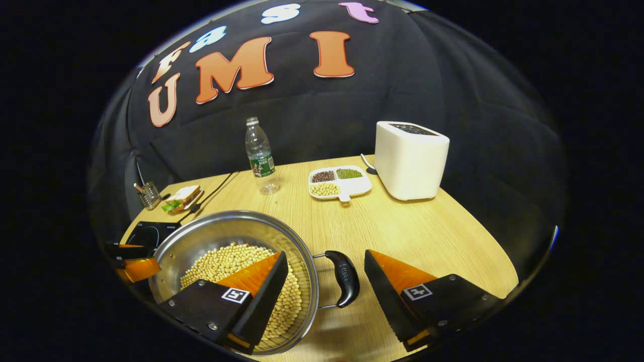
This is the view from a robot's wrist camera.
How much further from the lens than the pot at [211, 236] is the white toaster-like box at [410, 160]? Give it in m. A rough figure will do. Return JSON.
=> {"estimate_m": 0.06}
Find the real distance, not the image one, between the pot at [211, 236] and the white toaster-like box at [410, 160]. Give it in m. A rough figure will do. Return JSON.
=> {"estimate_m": 0.41}
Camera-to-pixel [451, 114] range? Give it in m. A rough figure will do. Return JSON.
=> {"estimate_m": 0.54}
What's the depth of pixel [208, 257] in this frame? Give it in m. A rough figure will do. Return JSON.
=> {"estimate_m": 0.20}
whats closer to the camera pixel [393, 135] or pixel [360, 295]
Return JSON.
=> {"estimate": "pixel [360, 295]"}
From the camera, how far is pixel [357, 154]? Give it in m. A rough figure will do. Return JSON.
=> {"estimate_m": 0.70}
